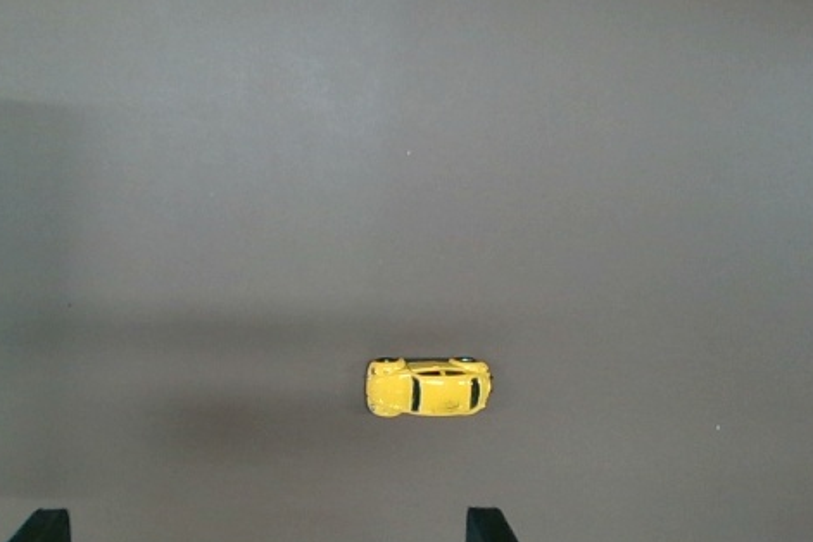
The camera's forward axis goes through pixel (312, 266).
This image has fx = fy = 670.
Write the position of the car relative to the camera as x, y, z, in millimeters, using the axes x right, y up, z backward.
(94, -98, -542)

